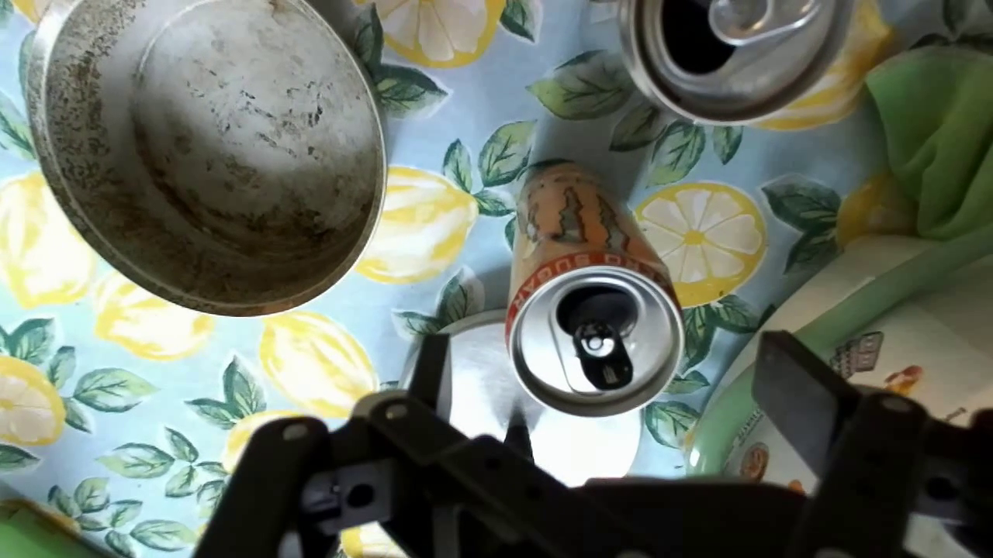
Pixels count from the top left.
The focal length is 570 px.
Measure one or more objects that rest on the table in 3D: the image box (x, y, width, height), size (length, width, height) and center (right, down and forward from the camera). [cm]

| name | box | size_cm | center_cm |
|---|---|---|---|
| silver soda can | [506, 164, 178, 253] | [5.5, 5.2, 16.4] | [3.5, -0.9, 24.0] |

